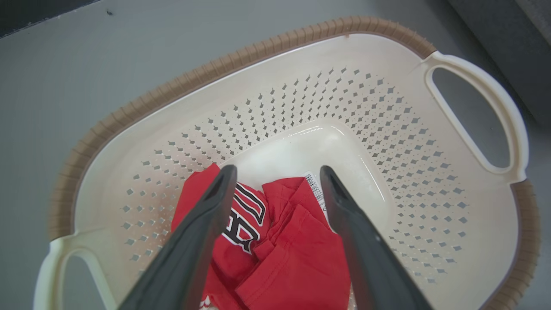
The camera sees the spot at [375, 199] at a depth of 0.285 metres.
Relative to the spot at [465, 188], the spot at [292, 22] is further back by 0.158 metres.
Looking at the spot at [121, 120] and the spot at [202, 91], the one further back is the spot at [202, 91].
